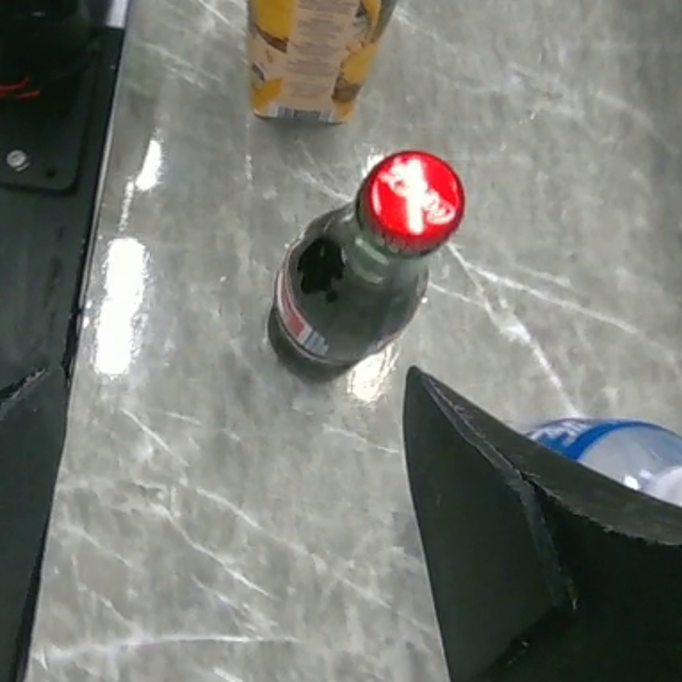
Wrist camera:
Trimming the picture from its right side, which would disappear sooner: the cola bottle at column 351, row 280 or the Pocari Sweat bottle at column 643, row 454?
The Pocari Sweat bottle.
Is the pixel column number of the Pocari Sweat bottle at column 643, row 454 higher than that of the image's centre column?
Yes.
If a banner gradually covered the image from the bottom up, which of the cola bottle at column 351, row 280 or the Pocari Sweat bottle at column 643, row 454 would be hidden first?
The Pocari Sweat bottle.
